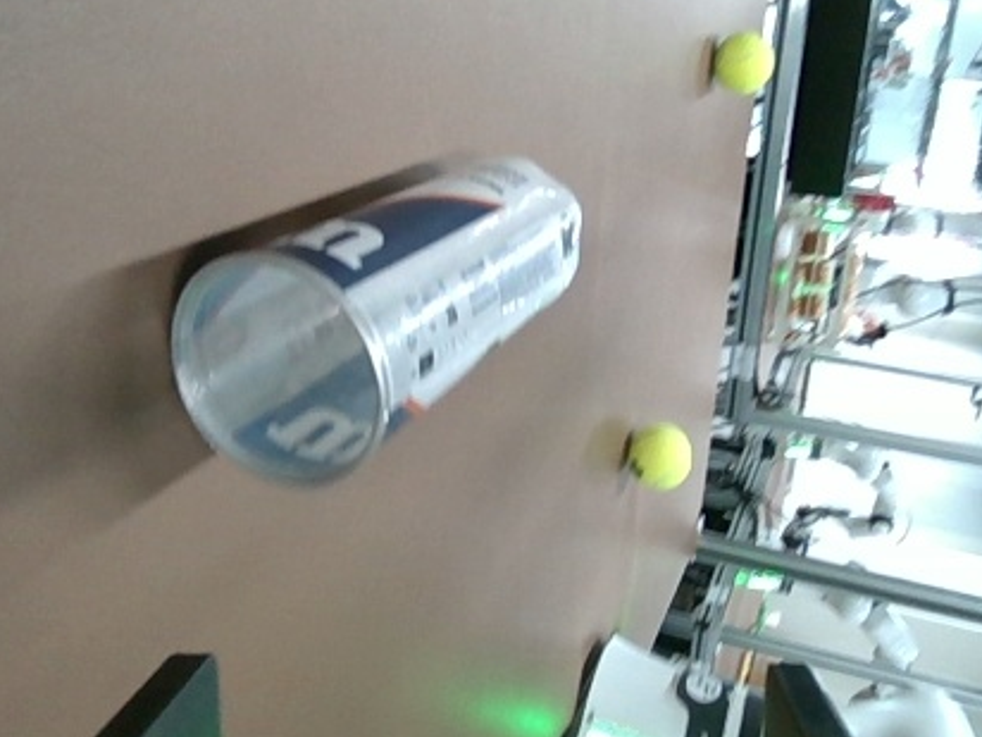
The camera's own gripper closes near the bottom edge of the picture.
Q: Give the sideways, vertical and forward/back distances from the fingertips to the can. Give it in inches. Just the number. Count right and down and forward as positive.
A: (-2, -2, 4)
